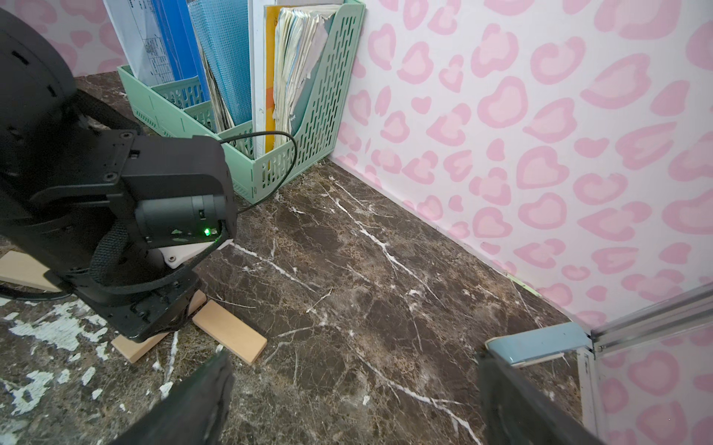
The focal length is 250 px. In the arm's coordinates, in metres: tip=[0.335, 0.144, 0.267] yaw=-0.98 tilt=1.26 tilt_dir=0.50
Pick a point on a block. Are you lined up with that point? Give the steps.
Block: pixel (221, 325)
Spot straight below the gripper: (291, 443)
Offset right in the image ≈ -0.106 m
Offset up in the image ≈ 0.100 m
Image right, in the arm's axes = (cos(yaw), sin(yaw)) = (cos(-0.98), sin(-0.98)) = (0.557, -0.830)
Image up, in the arm's axes = (-sin(yaw), cos(yaw)) = (0.830, 0.557)
Move = offset right × image right + offset up × image up = -0.106 × (0.557, -0.830) + 0.100 × (0.830, 0.557) = (0.024, 0.144) m
Target = tip + move = (0.335, 0.144) + (0.024, 0.144) = (0.359, 0.288) m
Length of the move = √(0.024² + 0.144²) = 0.146 m
Lined up (within 0.02 m)? 0.146 ≥ 0.02, so no
